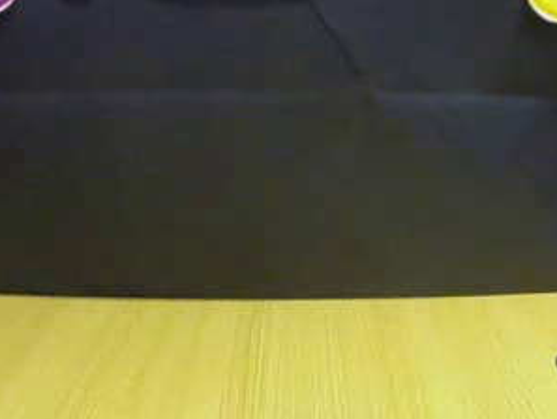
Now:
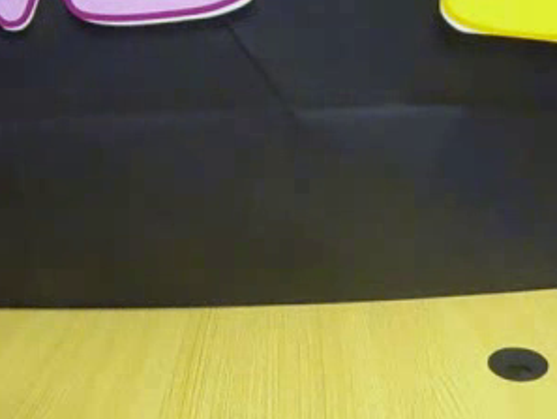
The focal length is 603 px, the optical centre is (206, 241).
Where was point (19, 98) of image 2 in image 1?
[77, 69]
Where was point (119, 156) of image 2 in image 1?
[181, 136]
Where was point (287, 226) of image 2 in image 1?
[355, 217]
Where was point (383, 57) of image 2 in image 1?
[466, 43]
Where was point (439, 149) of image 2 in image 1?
[516, 141]
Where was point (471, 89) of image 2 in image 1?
[552, 81]
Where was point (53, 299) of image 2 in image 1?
[96, 288]
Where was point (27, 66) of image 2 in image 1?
[88, 35]
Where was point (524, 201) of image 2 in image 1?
out of view
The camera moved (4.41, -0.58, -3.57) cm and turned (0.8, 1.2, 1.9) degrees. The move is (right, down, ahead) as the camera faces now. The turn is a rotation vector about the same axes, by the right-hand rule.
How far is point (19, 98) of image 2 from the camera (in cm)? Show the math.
Same point in image 1: (77, 69)
Lens distortion: too large to triangulate
Depth by eye ≈ 50.3 cm
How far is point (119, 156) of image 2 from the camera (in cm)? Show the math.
Same point in image 1: (181, 136)
Lens distortion: too large to triangulate
Depth by eye ≈ 53.8 cm
